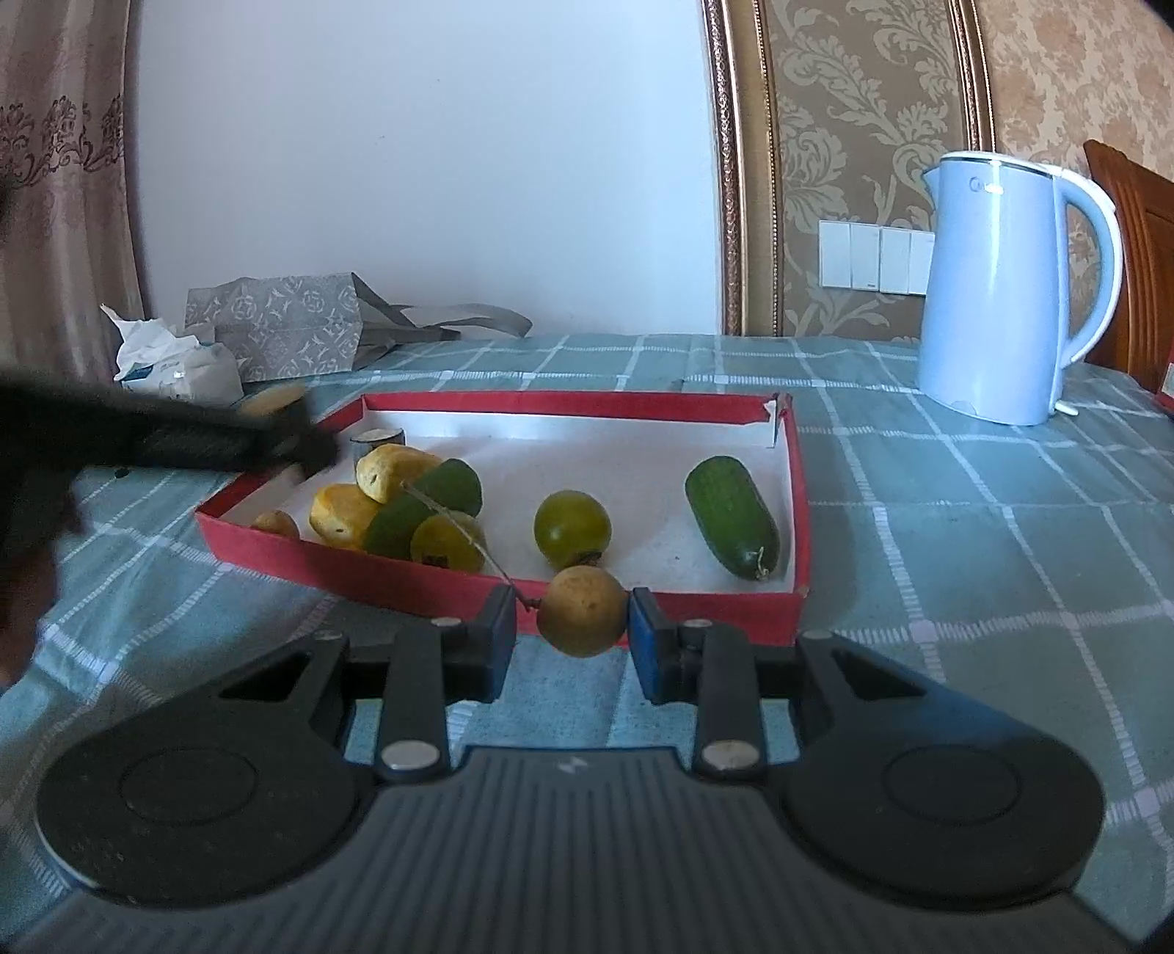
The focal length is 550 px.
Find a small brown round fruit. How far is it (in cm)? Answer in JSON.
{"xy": [585, 601], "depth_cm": 13.2}
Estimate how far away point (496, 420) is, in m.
0.385
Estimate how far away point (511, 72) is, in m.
0.668
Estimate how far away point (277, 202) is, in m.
0.825
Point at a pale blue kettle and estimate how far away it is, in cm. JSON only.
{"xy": [996, 343], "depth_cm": 34.9}
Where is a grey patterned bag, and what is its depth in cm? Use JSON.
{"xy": [299, 326], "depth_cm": 58.0}
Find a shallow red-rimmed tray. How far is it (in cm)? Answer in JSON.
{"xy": [629, 448], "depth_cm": 35.2}
